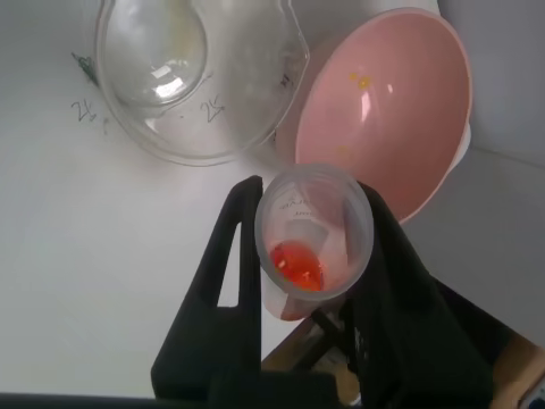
So how far away from us is point x=6, y=347 in this picture?
[A] 136mm
[B] 248mm
[B] 248mm
Give me the direct distance from point x=178, y=63 to point x=3, y=341.
[A] 503mm
[B] 219mm
[C] 332mm
[B] 219mm
delta depth point x=399, y=90 vs point x=93, y=16?
[A] 56mm
[B] 88mm
[B] 88mm
Tell me if point x=519, y=168 is nearer to the camera than 300mm.
[A] Yes
[B] No
[B] No
Would you say point x=3, y=341 lies more than 500mm from where the camera is?
[A] No
[B] Yes
[A] No
how far is point x=519, y=168 from point x=6, y=347 in real life
[A] 97mm
[B] 285mm
[C] 487mm
[D] 167mm
[C] 487mm
What depth would a depth sensor at the camera report for point x=178, y=63?
[A] 231mm
[B] 1104mm
[C] 2414mm
[D] 505mm
[A] 231mm
Between point x=399, y=90 and point x=93, y=16, how far is it?
[A] 471mm
[B] 217mm
[B] 217mm
